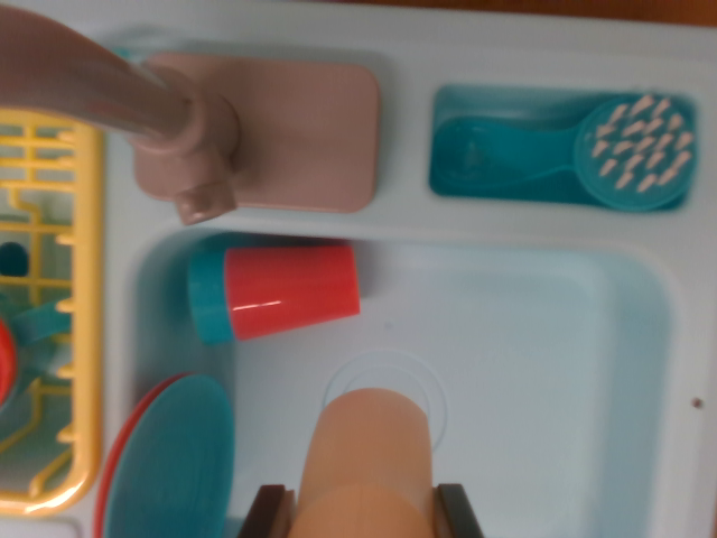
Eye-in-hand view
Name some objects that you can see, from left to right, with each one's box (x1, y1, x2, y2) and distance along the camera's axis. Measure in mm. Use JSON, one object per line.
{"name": "yellow dish rack", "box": [0, 109, 103, 517], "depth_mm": 295}
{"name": "brown faucet", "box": [0, 6, 239, 224], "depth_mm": 192}
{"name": "red and teal cup", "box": [0, 296, 72, 409], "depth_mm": 290}
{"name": "toy sink", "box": [16, 0, 717, 538], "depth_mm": 316}
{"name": "teal plate", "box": [104, 374, 234, 538], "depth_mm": 280}
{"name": "teal scrub brush", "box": [431, 95, 697, 212], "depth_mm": 237}

